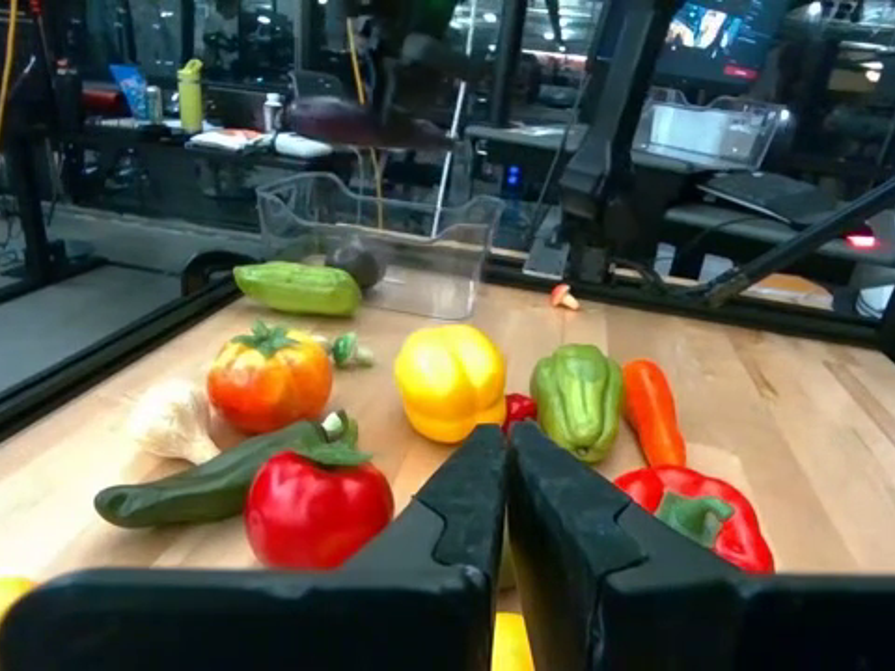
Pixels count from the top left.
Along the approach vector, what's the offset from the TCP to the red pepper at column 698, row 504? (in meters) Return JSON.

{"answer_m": 0.129}

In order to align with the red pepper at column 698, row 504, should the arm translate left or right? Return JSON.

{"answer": "right"}

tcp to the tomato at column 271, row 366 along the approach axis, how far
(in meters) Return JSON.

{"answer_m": 0.265}

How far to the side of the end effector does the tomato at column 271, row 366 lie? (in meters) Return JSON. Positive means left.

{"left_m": 0.129}

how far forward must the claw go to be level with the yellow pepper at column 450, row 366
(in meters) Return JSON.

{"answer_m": 0.281}

